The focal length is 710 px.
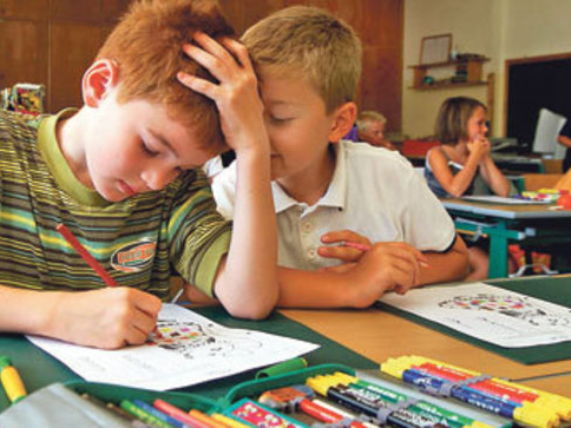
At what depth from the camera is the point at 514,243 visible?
3.07 metres

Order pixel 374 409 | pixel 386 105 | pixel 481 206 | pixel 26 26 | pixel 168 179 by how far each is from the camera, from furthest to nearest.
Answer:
1. pixel 386 105
2. pixel 26 26
3. pixel 481 206
4. pixel 168 179
5. pixel 374 409

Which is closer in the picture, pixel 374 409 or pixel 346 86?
pixel 374 409

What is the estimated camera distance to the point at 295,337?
937 mm

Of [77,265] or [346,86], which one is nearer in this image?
[77,265]

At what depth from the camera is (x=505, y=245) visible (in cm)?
304

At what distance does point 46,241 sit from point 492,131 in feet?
23.9

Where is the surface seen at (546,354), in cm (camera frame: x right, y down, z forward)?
(32, 17, 88)

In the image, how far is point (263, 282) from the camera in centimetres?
104

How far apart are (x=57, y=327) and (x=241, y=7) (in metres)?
7.04

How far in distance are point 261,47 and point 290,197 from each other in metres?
0.33

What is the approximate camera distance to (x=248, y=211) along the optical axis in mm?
1044

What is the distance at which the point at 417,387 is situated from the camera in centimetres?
70

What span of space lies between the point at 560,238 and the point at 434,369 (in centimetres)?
253

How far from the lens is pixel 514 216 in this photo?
2.88m

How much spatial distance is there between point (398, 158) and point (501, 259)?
173 cm

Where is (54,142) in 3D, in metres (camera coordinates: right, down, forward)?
(-0.36, -0.11, 1.09)

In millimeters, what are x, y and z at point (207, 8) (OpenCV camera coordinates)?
(-113, -296, 1015)

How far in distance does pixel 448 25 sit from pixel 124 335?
8.12 metres

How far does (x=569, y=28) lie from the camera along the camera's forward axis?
23.0 ft

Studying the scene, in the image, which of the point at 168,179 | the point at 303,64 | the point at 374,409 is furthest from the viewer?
the point at 303,64

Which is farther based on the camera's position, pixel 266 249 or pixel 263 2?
pixel 263 2

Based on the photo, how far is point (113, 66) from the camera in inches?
36.5
